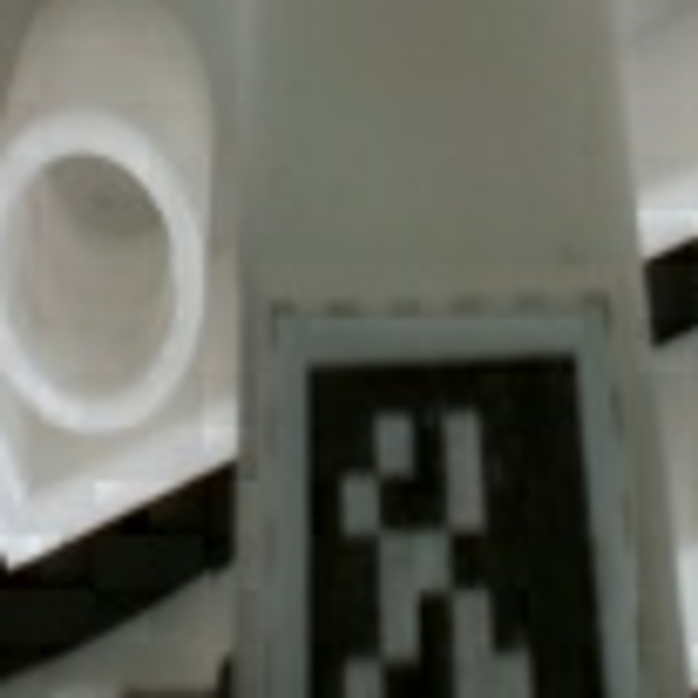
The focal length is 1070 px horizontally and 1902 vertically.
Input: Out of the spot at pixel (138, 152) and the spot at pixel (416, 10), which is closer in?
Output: spot at pixel (416, 10)
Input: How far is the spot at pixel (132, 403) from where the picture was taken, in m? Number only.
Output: 0.169
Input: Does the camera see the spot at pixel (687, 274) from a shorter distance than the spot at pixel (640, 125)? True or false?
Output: False.
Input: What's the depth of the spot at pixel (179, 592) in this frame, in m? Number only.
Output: 0.222
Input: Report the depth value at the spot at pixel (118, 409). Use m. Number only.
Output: 0.170
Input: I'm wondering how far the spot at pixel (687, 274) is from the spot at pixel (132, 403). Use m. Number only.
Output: 0.104
